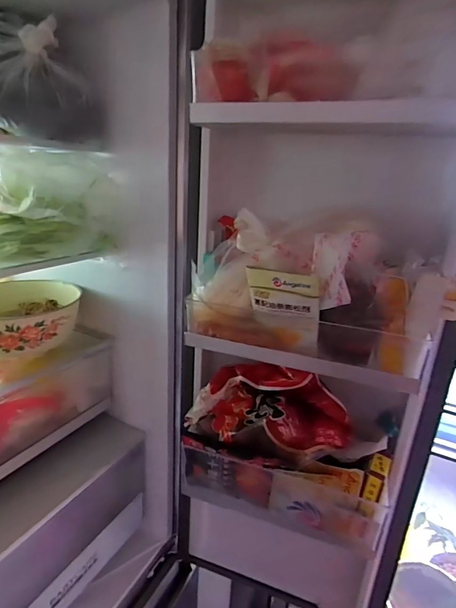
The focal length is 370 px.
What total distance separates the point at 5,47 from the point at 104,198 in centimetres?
22.6

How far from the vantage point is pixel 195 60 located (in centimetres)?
39.1

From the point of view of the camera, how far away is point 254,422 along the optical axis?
512 mm

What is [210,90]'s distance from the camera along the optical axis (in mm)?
399

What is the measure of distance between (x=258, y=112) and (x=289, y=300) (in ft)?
0.673

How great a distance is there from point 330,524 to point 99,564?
0.471m

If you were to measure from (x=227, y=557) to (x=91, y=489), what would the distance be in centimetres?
32.5

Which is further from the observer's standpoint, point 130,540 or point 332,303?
point 130,540

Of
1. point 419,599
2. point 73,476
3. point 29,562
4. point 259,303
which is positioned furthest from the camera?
point 419,599

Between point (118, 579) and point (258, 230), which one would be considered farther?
point (118, 579)

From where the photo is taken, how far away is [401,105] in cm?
35.1

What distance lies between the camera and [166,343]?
0.671 m

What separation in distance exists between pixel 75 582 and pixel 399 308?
71.0 cm

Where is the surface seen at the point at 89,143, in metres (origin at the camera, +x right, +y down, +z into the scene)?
(-0.219, -0.252, 0.584)

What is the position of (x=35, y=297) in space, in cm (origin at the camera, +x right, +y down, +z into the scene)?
(-37.6, -1.3, 72.3)

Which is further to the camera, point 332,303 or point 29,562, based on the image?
point 29,562

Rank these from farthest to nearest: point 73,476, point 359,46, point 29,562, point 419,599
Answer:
1. point 419,599
2. point 73,476
3. point 29,562
4. point 359,46

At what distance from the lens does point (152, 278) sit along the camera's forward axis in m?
0.657

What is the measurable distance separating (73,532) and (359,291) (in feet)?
2.072

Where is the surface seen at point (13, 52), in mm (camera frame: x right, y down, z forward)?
(-292, -342, 503)

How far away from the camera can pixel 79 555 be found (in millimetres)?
661

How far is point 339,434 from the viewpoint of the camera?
18.93 inches

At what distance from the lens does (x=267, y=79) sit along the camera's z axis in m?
0.374
